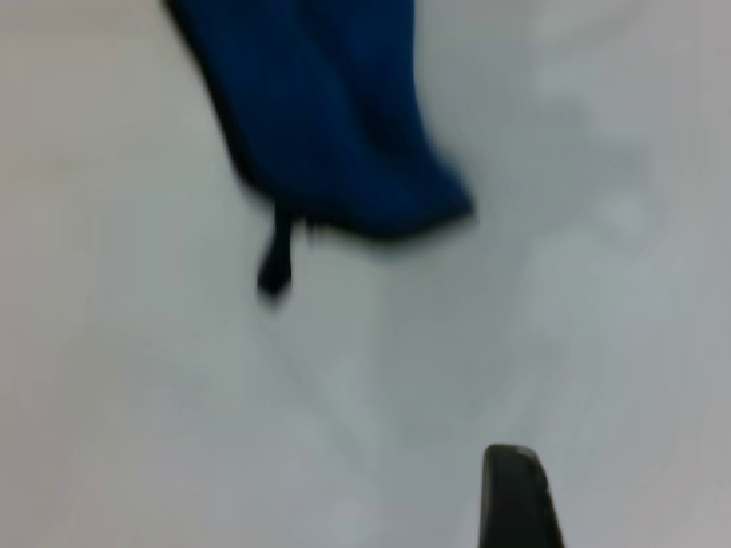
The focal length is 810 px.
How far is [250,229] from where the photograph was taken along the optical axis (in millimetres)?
360

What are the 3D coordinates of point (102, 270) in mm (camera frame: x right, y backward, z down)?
(-116, -360, -1)

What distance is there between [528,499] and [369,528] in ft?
1.067

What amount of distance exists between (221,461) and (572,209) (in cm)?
20.5

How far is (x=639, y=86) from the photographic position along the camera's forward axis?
1.164 ft

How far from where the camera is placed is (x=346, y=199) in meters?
0.352

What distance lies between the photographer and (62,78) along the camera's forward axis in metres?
0.334

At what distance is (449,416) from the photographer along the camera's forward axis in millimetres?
397

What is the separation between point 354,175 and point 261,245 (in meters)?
0.053

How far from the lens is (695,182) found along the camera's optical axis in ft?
1.216

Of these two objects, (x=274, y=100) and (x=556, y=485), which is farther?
(x=556, y=485)

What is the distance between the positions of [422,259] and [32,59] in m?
0.183

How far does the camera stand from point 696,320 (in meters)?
0.392

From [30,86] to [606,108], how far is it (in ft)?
0.793

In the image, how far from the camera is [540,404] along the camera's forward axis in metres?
0.399

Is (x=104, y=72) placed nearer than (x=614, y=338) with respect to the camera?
Yes

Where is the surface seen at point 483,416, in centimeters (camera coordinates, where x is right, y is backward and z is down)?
(5.8, -39.9, 7.0)

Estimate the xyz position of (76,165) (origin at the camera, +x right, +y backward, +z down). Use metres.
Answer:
(-0.121, -0.345, -0.046)

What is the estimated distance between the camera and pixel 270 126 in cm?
34.1

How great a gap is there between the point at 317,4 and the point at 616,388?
9.00 inches
